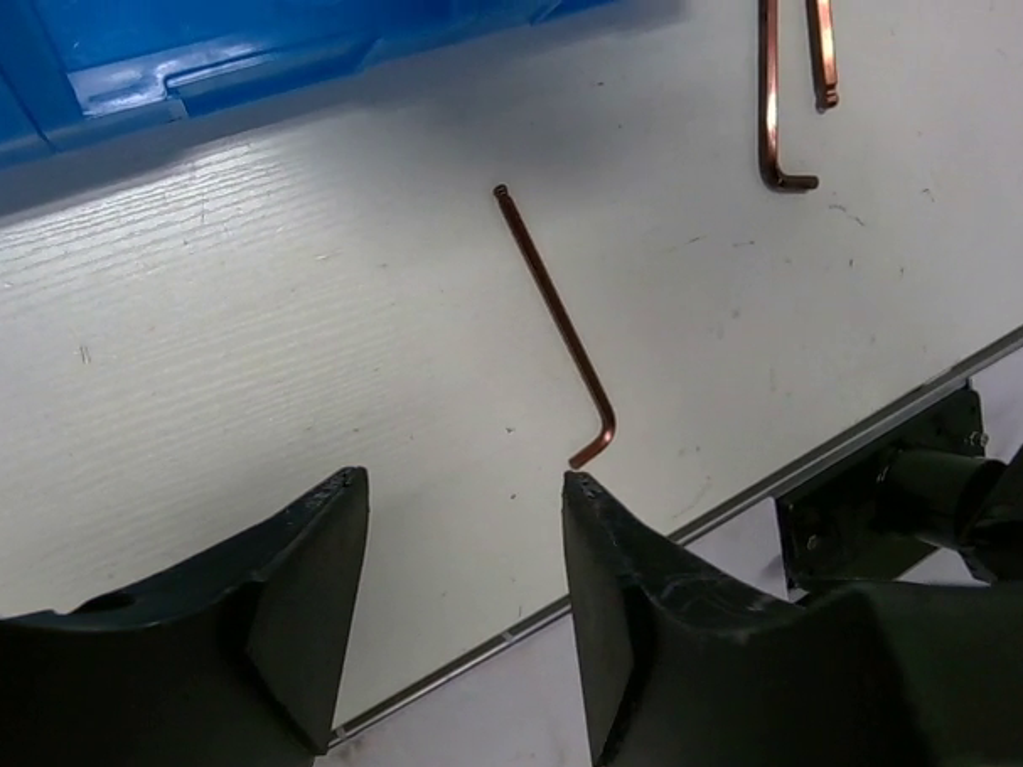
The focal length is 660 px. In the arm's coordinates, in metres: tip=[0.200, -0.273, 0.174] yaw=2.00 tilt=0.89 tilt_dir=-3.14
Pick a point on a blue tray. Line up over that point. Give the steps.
Blue tray: at (58, 75)
Spot straight below the gripper: (311, 415)
Error right in the image ~ -0.082 m
Error up in the image ~ 0.106 m
Image right, in the arm's axes = (cos(yaw), sin(yaw)) = (cos(2.00), sin(2.00)) = (-0.416, 0.909)
Image up, in the arm's axes = (-sin(yaw), cos(yaw)) = (-0.909, -0.416)
Move = error right * image right + error up * image up = -0.082 * (-0.416, 0.909) + 0.106 * (-0.909, -0.416) = (-0.062, -0.119) m
Target = tip + move = (0.200, -0.273) + (-0.062, -0.119) = (0.138, -0.392) m
Length of the move = sqrt((-0.062)**2 + (-0.119)**2) = 0.134 m
Lined up already (within 0.02 m)? 0.134 >= 0.02, so no
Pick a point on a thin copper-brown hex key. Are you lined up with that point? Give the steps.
Thin copper-brown hex key: at (516, 223)
Spot straight below the gripper: (311, 415)
Error right in the image ~ 0.097 m
Error up in the image ~ 0.089 m
Image right, in the arm's axes = (cos(yaw), sin(yaw)) = (cos(2.00), sin(2.00)) = (-0.416, 0.909)
Image up, in the arm's axes = (-sin(yaw), cos(yaw)) = (-0.909, -0.416)
Move = error right * image right + error up * image up = 0.097 * (-0.416, 0.909) + 0.089 * (-0.909, -0.416) = (-0.121, 0.051) m
Target = tip + move = (0.200, -0.273) + (-0.121, 0.051) = (0.079, -0.222) m
Length of the move = sqrt((-0.121)**2 + 0.051**2) = 0.131 m
Lined up (within 0.02 m)? 0.131 >= 0.02, so no
